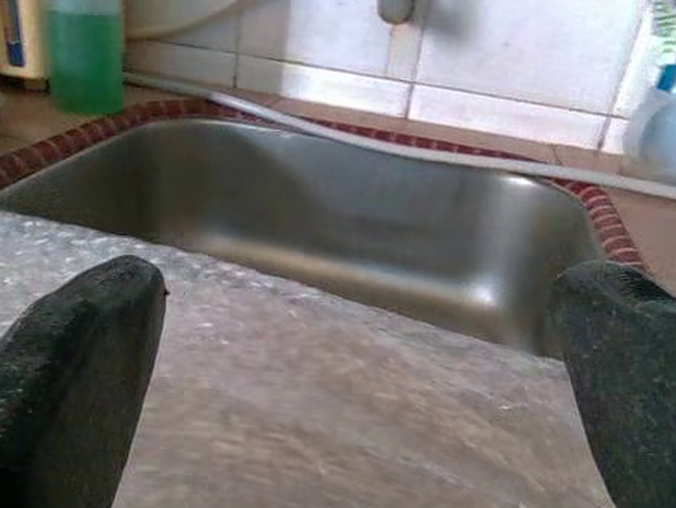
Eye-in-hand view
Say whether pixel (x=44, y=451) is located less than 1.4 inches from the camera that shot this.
No
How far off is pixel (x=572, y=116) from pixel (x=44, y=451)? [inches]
24.4
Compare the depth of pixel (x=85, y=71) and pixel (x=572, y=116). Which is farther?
pixel (x=572, y=116)
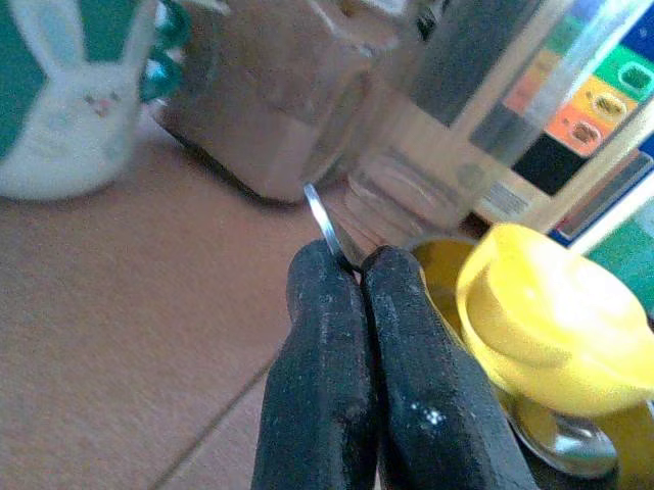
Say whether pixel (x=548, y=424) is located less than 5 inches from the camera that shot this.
No
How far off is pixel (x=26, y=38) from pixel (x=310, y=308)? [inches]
5.0
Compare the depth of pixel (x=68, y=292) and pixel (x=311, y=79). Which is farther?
pixel (x=311, y=79)
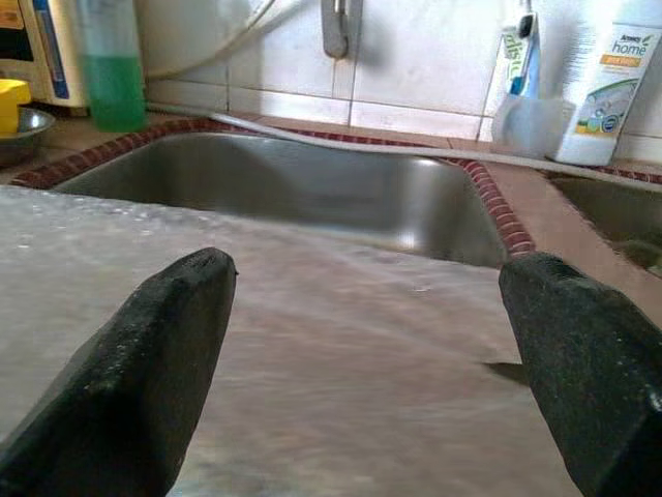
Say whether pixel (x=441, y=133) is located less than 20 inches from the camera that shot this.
No
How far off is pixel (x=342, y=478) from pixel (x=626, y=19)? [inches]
22.2
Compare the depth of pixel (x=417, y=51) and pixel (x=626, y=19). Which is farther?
pixel (x=417, y=51)
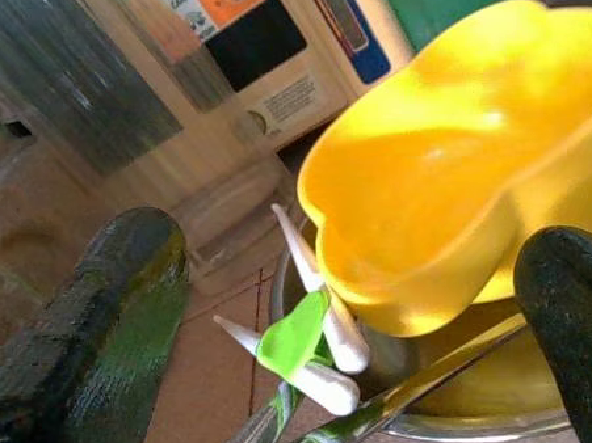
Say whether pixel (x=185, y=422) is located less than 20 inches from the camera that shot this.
Yes
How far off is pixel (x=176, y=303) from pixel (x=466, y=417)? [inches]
2.9
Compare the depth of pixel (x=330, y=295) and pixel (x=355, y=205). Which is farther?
pixel (x=355, y=205)
